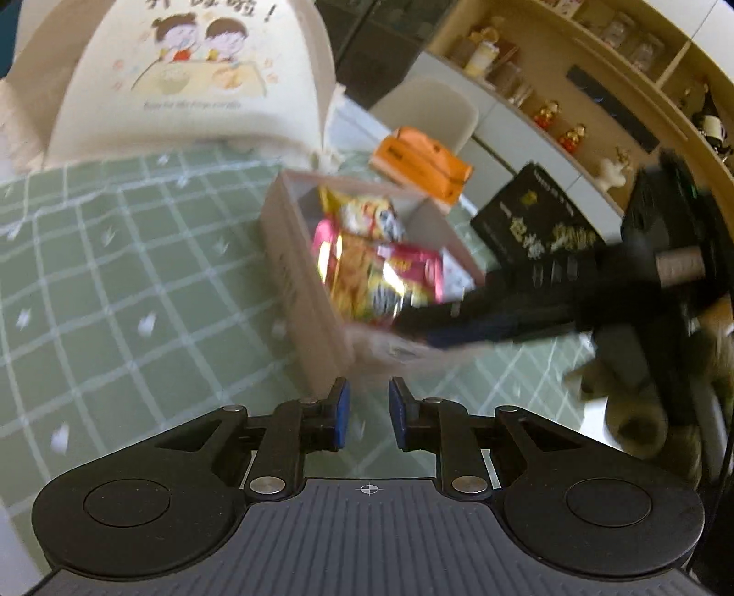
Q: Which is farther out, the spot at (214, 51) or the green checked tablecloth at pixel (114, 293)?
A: spot at (214, 51)
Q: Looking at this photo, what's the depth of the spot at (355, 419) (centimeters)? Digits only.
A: 25.4
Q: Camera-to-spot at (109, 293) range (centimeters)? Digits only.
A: 20.9
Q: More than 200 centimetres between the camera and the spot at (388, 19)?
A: no
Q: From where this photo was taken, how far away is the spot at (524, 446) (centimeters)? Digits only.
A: 7.0
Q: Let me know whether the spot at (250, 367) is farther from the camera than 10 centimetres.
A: yes
